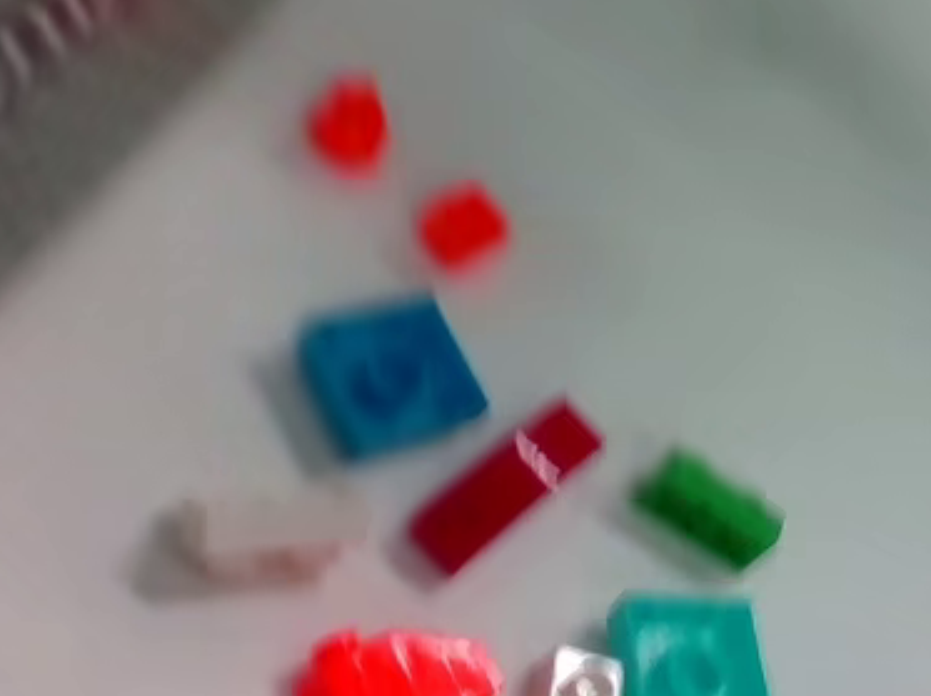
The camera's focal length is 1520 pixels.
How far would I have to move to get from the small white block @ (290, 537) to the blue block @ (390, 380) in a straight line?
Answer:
approx. 5.1 centimetres
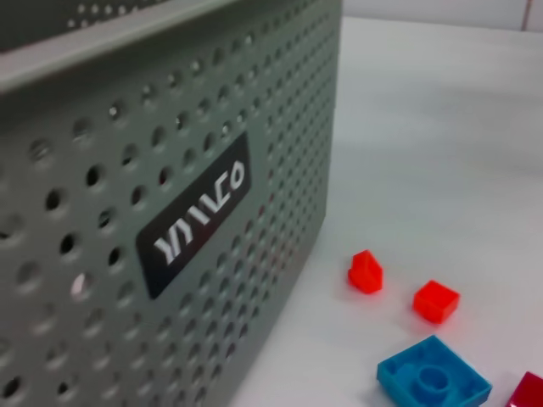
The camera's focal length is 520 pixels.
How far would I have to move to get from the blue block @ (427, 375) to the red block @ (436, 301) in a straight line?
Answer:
approx. 4.2 centimetres
